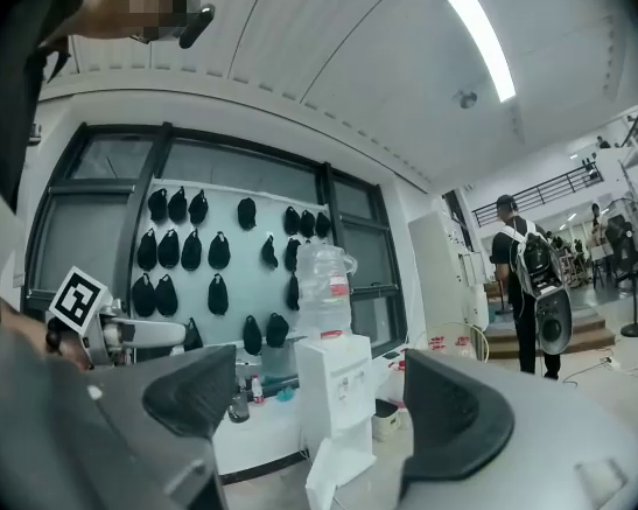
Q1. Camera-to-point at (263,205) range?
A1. 148 centimetres

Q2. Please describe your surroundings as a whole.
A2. This is a bright indoor space with white walls, a white ceiling and a large dark-framed window area where many black items hang in rows. A water dispenser stands near the middle, and dark gripper jaws fill the lower part of the view. On the right, a person in dark clothes wearing a backpack stands near some steps, with a railing higher up behind them.

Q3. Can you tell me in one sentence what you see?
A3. A white water dispenser with a large clear bottle on top stands in front of a window area hung with rows of black items, while a person with a backpack stands off to the right.

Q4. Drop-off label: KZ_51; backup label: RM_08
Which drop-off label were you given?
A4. The drop-off label is KZ_51.

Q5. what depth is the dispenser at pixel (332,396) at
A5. 64 centimetres

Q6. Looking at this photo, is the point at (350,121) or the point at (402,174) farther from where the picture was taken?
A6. the point at (402,174)

